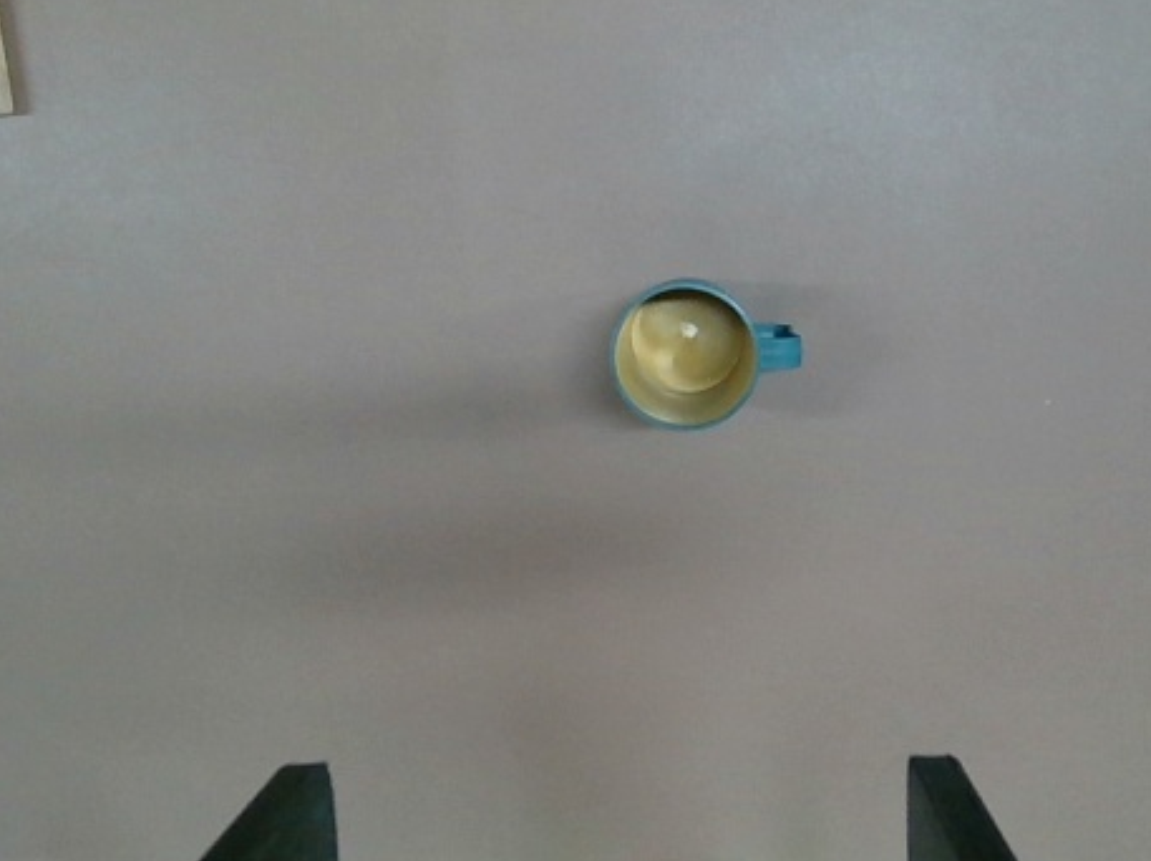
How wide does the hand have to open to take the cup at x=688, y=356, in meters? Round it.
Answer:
about 0.09 m
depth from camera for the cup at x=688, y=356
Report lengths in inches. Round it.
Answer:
about 25 in
